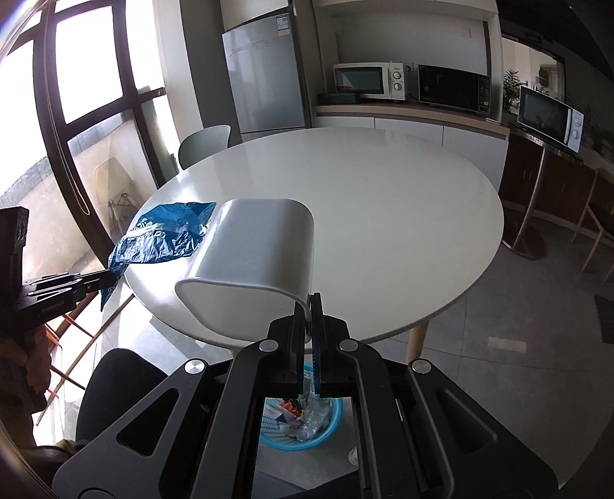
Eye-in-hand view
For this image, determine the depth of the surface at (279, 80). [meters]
approximately 1.147 meters
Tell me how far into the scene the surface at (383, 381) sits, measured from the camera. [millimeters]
approximately 61 millimeters
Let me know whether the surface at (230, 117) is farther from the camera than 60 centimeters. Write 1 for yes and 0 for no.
1
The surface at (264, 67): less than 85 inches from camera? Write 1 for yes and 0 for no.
1
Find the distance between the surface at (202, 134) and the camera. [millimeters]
approximately 1153 millimeters
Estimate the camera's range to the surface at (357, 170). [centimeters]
approximately 42.1 centimeters
